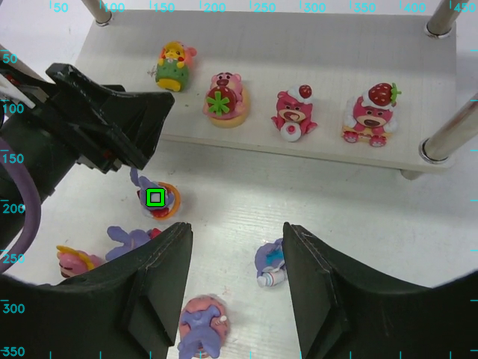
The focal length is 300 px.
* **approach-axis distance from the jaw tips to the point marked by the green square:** 4.5 inches
